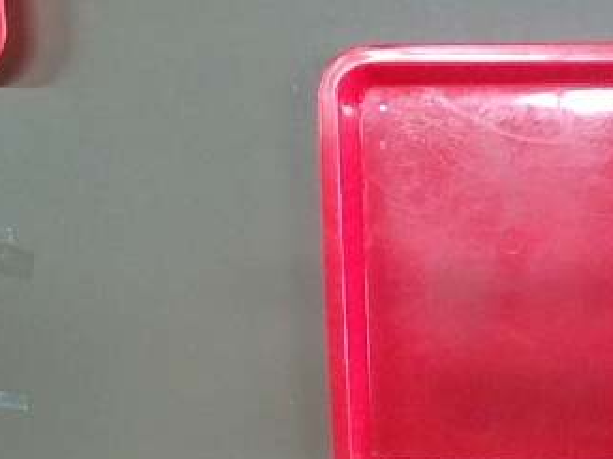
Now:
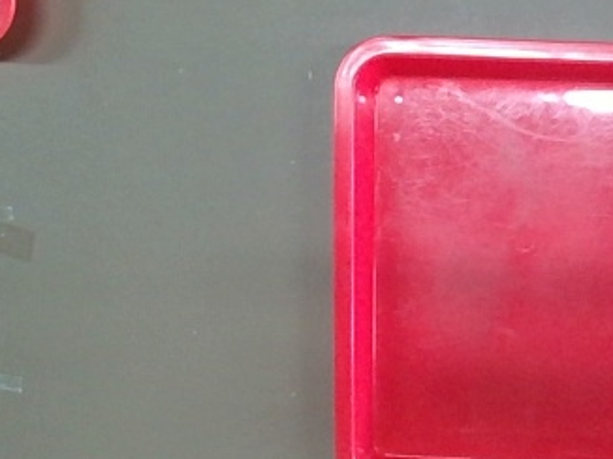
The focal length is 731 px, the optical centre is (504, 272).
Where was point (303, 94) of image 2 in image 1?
[289, 107]
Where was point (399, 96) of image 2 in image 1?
[383, 105]
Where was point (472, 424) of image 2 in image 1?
[469, 427]
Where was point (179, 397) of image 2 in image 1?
[180, 409]
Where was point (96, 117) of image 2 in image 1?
[89, 137]
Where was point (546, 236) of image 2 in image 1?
[534, 237]
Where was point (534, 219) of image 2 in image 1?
[522, 221]
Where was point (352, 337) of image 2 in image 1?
[345, 344]
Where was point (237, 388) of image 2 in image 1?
[236, 398]
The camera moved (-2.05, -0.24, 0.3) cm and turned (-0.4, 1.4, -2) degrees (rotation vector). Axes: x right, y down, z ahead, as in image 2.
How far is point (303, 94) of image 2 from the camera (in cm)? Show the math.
Match in image 1: (289, 107)
Lens distortion: small
With the camera's turn undone = (289, 107) rotated by (0.4, -1.4, 2) degrees = (275, 93)
Disparity in x = 275 - 303 = -28 px
Pixels from centre = 275 - 504 = -229 px
Depth = (focal length * move right - pixels from centre * move ahead) / disparity = (731 * (-2.05) - (-229) * 0.3) / (-28) = (-1498.55 - (-68.7)) / (-28) = -1429.85 / (-28) = 51.1 cm
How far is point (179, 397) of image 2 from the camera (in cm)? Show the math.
Match in image 1: (180, 409)
Lens distortion: small
With the camera's turn undone = (180, 409) rotated by (0.4, -1.4, 2) degrees = (154, 393)
Disparity in x = 154 - 179 = -25 px
Pixels from centre = 154 - 504 = -350 px
Depth = (focal length * move right - pixels from centre * move ahead) / disparity = (731 * (-2.05) - (-350) * 0.3) / (-25) = (-1498.55 - (-105)) / (-25) = -1393.55 / (-25) = 55.7 cm
